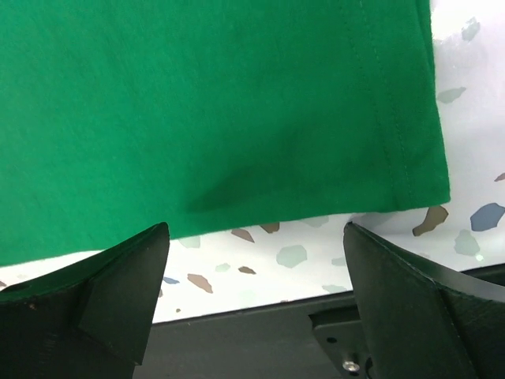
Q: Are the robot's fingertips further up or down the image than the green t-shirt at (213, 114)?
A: down
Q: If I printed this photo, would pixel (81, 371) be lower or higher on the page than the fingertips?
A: lower
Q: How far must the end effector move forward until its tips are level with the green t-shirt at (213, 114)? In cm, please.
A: 2.6 cm
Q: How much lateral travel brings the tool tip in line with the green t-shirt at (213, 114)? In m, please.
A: left: 0.017 m
